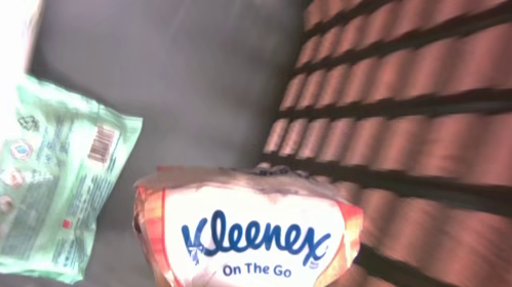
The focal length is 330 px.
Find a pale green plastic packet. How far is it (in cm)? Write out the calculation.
Position in the image: (67, 152)
Endpoints: (22, 274), (83, 96)
Apparent span = sqrt((83 - 22)**2 + (274 - 96)**2) = 188 px
True span ~ 12.9 cm
Depth = focal length * true span / apparent span = 330 * 12.9 / 188 = 22.6 cm
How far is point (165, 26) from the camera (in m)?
0.26
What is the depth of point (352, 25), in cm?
21.4
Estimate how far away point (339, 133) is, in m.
0.19
